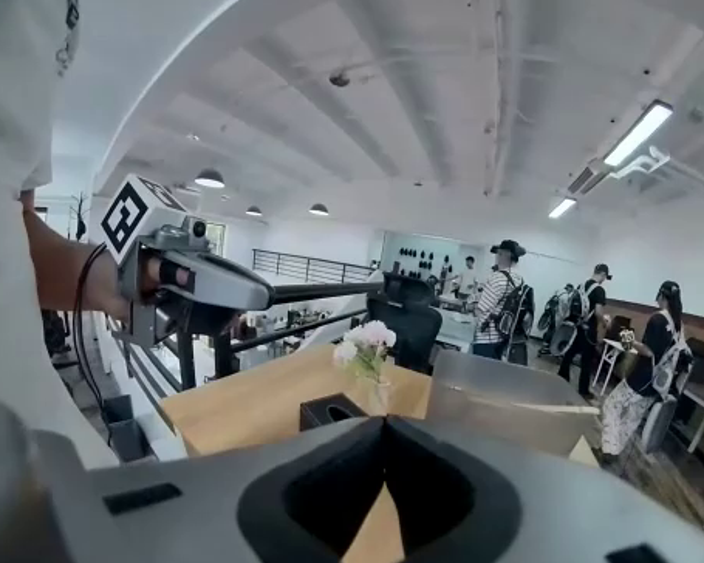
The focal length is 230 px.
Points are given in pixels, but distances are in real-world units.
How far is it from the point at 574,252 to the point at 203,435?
6.535 m

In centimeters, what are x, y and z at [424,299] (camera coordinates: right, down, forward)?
(40.1, 9.6, 124.6)

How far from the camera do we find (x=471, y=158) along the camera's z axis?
4065mm

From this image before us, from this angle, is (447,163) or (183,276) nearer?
(183,276)

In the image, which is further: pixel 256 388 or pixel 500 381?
pixel 256 388

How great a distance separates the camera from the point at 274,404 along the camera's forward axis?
0.639m

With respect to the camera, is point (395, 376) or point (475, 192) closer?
point (395, 376)

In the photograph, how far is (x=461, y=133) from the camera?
3388 mm

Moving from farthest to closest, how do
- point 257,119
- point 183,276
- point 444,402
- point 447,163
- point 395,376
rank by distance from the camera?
point 447,163 → point 257,119 → point 395,376 → point 444,402 → point 183,276

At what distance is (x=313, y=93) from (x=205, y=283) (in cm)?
414.0

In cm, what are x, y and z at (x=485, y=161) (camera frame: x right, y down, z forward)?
(255.7, -246.0, 396.2)

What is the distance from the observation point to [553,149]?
2.568 m

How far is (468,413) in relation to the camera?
377 mm

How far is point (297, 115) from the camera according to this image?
12.470 feet

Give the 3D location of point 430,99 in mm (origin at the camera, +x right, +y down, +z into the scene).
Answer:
(1038, -2648, 2815)

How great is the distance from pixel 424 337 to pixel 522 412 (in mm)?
950

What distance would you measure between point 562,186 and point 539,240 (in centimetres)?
141.4

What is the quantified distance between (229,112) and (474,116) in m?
4.017

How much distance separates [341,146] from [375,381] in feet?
17.808

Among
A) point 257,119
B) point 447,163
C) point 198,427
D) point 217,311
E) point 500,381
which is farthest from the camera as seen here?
point 447,163

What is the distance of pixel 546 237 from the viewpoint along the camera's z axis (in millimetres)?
4297

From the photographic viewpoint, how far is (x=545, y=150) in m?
2.696

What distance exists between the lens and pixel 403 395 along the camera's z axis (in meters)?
0.777
